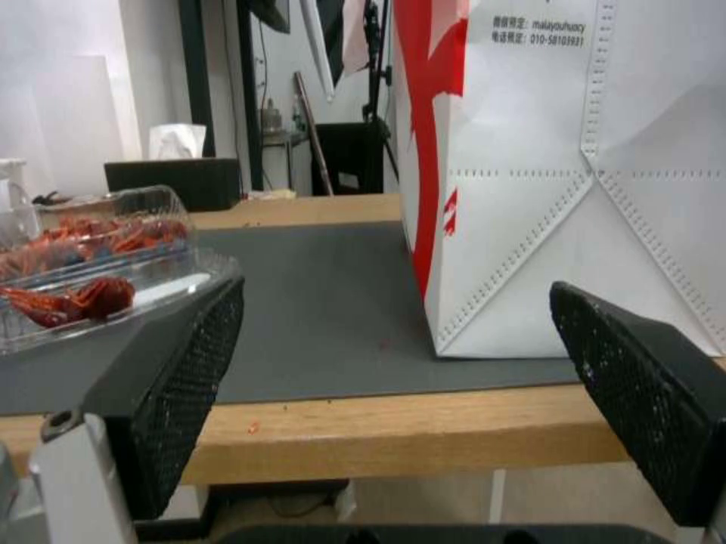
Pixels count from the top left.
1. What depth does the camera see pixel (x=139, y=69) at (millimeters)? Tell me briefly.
Looks like 817 millimeters.
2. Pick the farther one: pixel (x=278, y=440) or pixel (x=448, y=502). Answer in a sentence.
It's pixel (x=448, y=502).
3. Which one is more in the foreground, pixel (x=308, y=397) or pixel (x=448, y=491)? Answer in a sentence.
Pixel (x=308, y=397) is nearer the lens.
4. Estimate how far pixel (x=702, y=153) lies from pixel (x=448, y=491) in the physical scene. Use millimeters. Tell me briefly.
1146 millimeters or so.
